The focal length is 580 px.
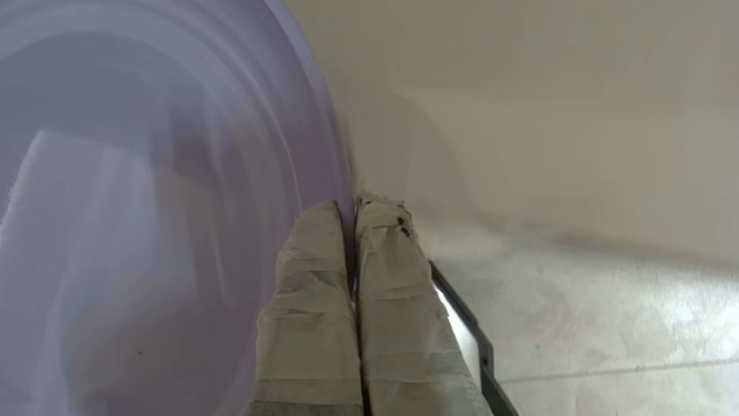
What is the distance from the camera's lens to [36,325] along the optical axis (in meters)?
0.18

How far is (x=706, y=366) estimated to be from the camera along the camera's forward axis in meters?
0.95

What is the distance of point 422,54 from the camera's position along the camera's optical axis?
255mm

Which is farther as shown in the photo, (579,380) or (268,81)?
(579,380)

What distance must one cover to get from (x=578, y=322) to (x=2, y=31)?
3.280ft

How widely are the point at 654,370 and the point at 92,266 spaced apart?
3.288 ft

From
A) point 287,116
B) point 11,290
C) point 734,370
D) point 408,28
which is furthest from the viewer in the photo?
point 734,370

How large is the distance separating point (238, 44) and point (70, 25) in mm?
60

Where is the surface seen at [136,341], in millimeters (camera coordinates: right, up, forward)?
(-75, -43, 175)

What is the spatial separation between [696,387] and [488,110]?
90.7 centimetres

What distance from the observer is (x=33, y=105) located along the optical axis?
0.589 ft

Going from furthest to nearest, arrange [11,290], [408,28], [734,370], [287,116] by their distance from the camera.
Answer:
[734,370] > [408,28] > [11,290] > [287,116]

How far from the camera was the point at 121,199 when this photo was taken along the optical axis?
0.18 metres

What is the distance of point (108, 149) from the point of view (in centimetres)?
17.8

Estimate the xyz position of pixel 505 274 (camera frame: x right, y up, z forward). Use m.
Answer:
(0.240, -0.122, 1.062)

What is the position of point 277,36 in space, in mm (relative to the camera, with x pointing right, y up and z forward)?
(-24, 43, 147)

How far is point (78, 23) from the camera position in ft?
0.57

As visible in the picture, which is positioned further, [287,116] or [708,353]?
[708,353]

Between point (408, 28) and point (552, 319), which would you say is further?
point (552, 319)

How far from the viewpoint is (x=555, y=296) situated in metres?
1.03

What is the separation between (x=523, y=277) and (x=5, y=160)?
96.5 centimetres

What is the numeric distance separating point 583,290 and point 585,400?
18.7 centimetres

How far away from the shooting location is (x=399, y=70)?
256 mm
